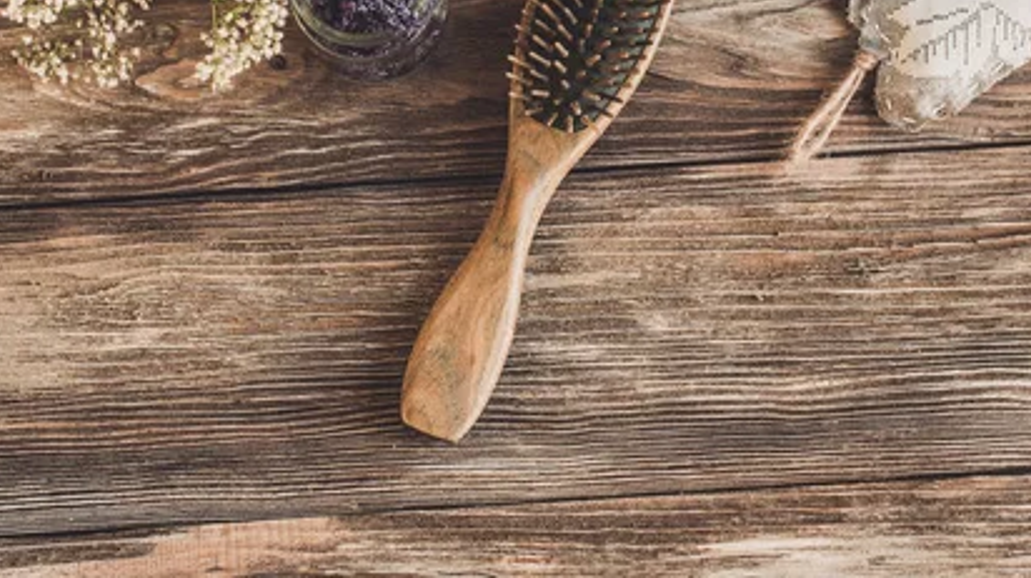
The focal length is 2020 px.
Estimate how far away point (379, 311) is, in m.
0.771
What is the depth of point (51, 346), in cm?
77.3
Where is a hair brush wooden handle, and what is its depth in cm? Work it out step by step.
Location: (486, 291)
Opposite edges: (426, 431), (554, 131)
Apparent span = sqrt((554 - 426)^2 + (431 - 131)^2) = 326 px
Actual span ≈ 12.1 cm
Distance = focal length * actual span / apparent span = 2020 * 12.1 / 326 = 75.0 cm
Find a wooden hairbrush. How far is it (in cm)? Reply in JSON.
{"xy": [551, 126], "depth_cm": 74.5}
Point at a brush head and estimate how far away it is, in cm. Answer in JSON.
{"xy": [599, 3], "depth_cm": 73.3}
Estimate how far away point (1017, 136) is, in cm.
77.2
